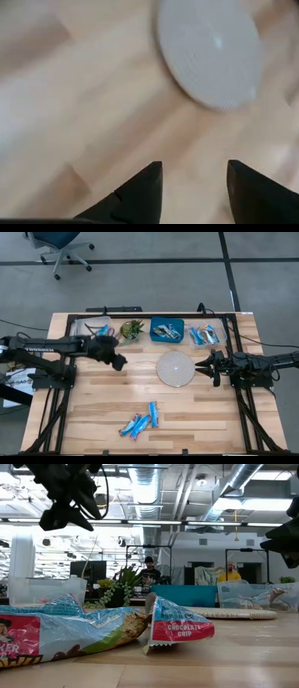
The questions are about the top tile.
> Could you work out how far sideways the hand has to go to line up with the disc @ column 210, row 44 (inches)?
right by 1.6 in
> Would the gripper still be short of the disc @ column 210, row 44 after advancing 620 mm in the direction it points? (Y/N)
N
